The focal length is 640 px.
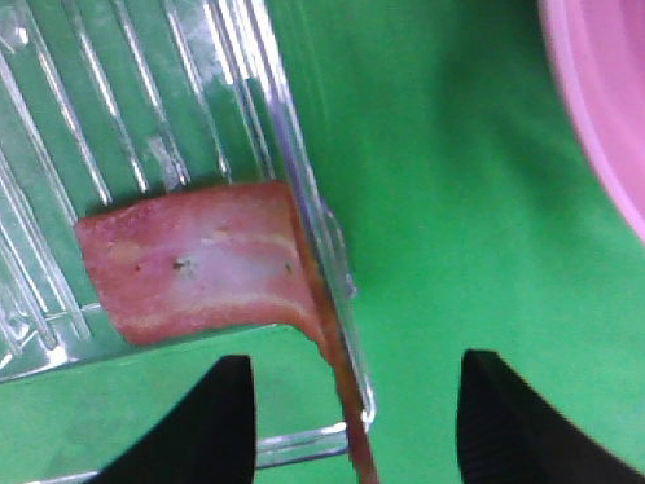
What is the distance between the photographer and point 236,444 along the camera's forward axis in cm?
10.4

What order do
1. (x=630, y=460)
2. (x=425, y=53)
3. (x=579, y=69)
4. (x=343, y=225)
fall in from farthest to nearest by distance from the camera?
(x=630, y=460) > (x=343, y=225) > (x=425, y=53) > (x=579, y=69)

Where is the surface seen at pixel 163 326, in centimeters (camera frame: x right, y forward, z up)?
(-4.5, 18.5, -2.4)

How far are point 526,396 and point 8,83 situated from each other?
141mm

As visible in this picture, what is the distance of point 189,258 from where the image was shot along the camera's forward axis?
0.572 feet

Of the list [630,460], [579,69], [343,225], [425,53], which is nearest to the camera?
[579,69]

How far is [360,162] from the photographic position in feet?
0.55

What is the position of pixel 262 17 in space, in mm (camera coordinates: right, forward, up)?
(-14, 151, 53)

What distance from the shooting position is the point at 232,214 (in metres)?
0.17

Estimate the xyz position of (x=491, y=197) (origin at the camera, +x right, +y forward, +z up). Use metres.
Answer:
(0.045, 0.168, 0.012)

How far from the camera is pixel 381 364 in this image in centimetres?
19.3

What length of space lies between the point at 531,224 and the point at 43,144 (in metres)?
0.13

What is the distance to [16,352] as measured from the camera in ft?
0.64

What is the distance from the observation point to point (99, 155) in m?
0.17

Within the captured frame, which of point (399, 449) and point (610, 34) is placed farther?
point (399, 449)

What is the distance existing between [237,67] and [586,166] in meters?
0.09

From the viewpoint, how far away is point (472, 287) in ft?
0.59

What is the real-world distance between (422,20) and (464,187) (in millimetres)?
44

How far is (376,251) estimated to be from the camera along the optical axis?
177 mm

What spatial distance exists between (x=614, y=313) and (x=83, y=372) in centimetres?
15.7

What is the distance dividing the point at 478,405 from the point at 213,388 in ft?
0.14

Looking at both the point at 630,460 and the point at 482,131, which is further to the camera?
the point at 630,460
